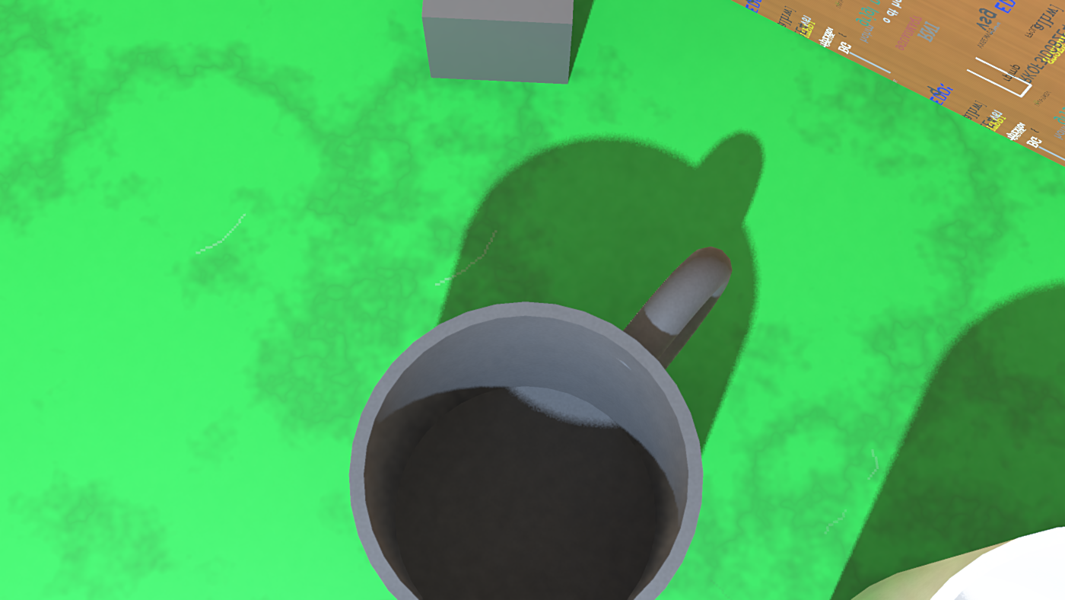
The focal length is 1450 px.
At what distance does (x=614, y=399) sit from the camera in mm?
350

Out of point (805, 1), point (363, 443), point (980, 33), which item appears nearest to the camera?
point (363, 443)

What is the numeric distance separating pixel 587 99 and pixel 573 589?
0.133 metres

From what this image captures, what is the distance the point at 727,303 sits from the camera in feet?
1.261

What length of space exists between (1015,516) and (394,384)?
173mm

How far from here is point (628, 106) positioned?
0.399 meters

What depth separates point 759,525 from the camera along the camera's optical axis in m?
0.370

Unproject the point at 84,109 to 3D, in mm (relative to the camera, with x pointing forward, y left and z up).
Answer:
(397, 123, 52)

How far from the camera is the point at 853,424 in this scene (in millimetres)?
376

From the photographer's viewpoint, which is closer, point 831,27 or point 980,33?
point 980,33

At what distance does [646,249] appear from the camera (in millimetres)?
388

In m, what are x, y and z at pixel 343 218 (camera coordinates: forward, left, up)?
(0.390, 0.051, 0.022)

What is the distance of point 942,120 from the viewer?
39.8 cm

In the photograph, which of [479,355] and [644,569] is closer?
[479,355]

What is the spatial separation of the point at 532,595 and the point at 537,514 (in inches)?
0.79

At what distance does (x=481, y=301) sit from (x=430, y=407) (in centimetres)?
4.3

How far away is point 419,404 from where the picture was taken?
33.8 centimetres

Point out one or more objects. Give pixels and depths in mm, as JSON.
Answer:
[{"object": "mug", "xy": [536, 451], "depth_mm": 370}]
